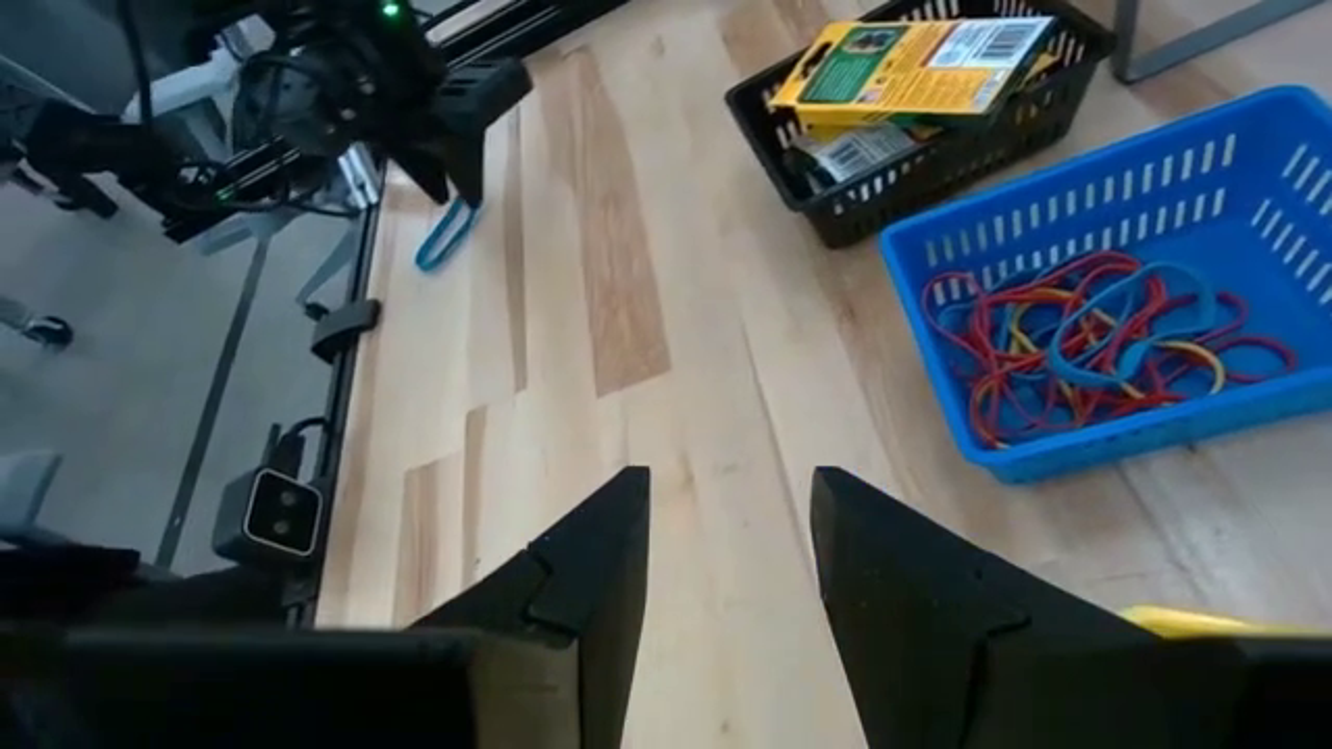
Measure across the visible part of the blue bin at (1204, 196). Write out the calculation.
Real span ≈ 11.3 cm
Edge pixels: (1096, 153), (1196, 440)
Span in pixels = √((1196 - 1096)² + (440 - 153)²) = 304 px
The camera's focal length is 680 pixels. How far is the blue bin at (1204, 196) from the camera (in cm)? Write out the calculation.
Depth = focal length × real span / span in pixels = 680 × 11.3 / 304 = 25.3 cm
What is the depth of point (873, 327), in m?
0.327
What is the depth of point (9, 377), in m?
2.651
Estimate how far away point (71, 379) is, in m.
2.436
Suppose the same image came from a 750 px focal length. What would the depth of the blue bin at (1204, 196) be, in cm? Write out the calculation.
Depth = focal length × real span / span in pixels = 750 × 11.3 / 304 = 27.9 cm
